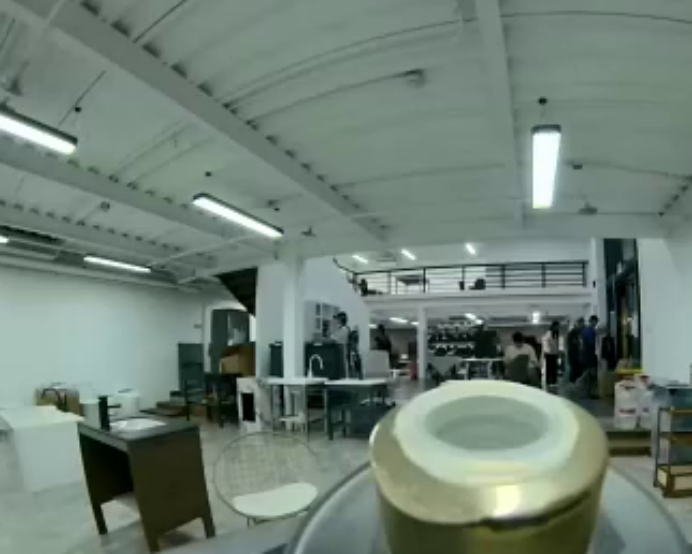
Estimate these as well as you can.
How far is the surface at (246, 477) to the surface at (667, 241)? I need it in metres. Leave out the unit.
5.470

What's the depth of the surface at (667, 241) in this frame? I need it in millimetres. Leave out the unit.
2803

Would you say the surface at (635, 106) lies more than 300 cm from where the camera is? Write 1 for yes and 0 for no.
0

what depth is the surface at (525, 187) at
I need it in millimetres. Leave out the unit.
3135

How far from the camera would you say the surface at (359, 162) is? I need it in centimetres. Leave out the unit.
321.3

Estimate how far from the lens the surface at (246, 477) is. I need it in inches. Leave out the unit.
108.5

